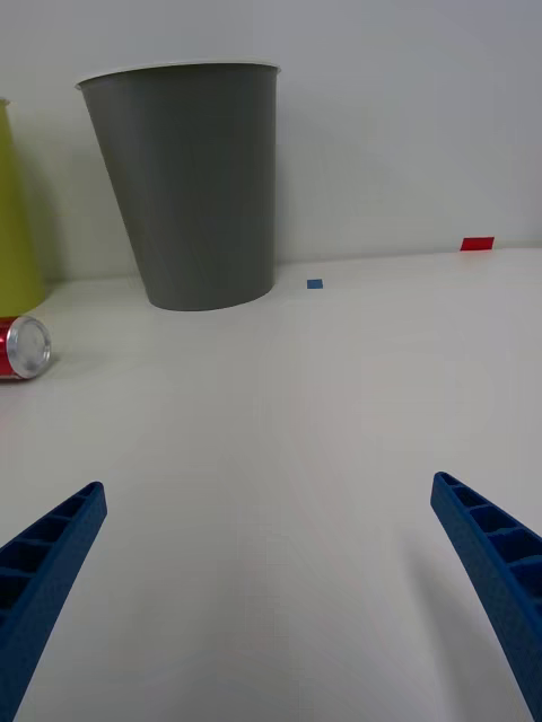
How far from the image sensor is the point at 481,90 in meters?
0.539

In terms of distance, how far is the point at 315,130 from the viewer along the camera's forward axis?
0.559 metres

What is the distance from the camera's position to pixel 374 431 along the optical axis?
0.888ft

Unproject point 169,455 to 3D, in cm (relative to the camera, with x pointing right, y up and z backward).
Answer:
(-6.0, -5.6, -26.6)

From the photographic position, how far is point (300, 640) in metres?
0.162

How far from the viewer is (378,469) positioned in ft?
0.789

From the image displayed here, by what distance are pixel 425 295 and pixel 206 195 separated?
0.827ft

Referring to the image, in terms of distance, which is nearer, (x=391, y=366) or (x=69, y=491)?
(x=69, y=491)

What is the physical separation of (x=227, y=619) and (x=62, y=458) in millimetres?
154

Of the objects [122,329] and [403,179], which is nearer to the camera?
[122,329]

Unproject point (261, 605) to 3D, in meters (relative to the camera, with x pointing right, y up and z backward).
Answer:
(-0.003, -0.097, -0.176)

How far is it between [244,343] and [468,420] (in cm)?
20.2

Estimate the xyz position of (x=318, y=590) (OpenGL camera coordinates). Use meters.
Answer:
(0.020, -0.093, -0.179)

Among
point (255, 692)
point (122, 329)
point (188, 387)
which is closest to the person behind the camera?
point (255, 692)

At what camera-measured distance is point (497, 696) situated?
0.466 feet

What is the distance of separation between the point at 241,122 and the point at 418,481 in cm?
35.6

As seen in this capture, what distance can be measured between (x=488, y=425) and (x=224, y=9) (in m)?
0.531

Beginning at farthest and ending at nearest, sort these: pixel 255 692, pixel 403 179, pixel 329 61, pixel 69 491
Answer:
pixel 403 179 > pixel 329 61 > pixel 69 491 > pixel 255 692

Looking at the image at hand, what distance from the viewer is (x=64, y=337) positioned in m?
0.450

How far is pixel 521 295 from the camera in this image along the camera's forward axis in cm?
45.8

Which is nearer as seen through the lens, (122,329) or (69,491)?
(69,491)

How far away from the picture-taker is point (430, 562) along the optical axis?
0.187 meters

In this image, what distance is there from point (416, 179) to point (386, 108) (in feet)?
0.319
